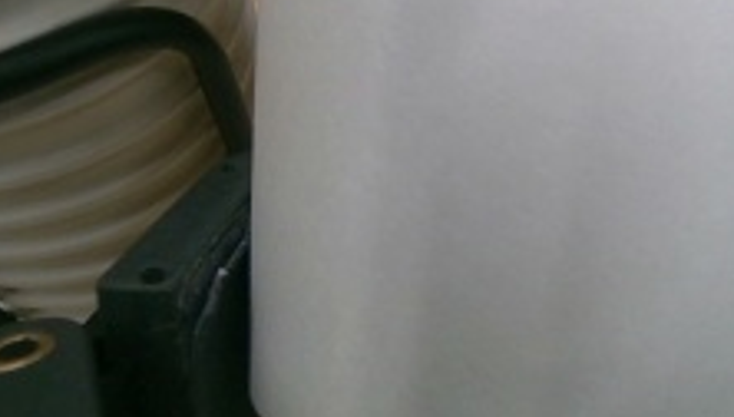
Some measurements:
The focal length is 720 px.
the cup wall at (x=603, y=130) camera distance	5.4 centimeters
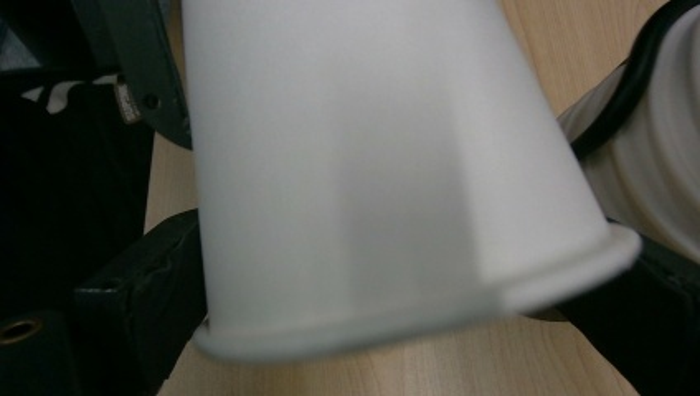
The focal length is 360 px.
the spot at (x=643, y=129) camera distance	9.8 centimeters
